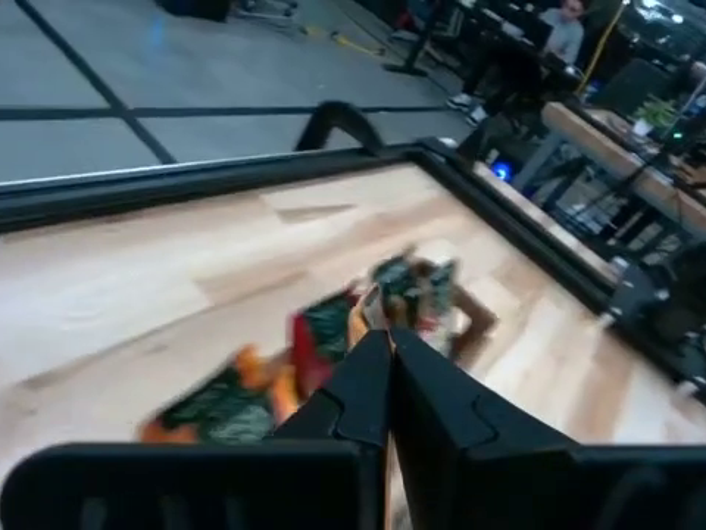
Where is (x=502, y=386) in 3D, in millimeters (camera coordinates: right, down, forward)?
(118, 96, 377)

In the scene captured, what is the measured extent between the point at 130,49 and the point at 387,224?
2391mm

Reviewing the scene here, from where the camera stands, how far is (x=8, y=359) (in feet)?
0.721

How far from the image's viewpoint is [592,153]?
1.612m

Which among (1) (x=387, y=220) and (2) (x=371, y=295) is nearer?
(2) (x=371, y=295)

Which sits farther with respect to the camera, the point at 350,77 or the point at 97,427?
the point at 350,77

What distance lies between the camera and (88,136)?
5.519 feet

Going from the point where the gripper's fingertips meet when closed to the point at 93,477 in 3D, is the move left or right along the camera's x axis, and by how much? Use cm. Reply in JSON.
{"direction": "left", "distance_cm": 2.8}

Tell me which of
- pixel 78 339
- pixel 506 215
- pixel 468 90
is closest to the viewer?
pixel 78 339

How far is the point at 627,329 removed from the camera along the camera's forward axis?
53.4 centimetres

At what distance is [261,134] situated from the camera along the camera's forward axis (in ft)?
7.557

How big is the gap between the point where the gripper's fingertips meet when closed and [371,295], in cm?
16.2

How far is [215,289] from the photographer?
31.5 centimetres

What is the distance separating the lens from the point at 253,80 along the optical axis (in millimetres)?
2746

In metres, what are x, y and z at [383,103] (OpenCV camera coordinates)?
(0.217, -1.166, 3.464)

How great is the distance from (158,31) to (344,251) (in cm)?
276.5

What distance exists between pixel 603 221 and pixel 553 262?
2341 mm

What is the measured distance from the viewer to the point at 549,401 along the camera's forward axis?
39.3cm

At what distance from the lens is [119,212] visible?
0.323 meters

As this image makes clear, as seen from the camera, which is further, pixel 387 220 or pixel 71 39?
pixel 71 39

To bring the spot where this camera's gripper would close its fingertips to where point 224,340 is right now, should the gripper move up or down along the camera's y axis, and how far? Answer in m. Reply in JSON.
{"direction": "down", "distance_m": 0.026}

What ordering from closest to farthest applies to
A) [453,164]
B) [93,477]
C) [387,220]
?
[93,477] → [387,220] → [453,164]

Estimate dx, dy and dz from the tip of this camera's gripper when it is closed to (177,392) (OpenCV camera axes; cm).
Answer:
(-10.2, 4.7, 14.0)

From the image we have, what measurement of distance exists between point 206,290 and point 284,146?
6.936 ft

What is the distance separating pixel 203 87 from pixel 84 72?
1.842ft

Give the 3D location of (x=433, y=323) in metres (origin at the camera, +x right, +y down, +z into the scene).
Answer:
(0.048, 0.035, 0.289)

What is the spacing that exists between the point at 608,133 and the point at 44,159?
1.901 metres
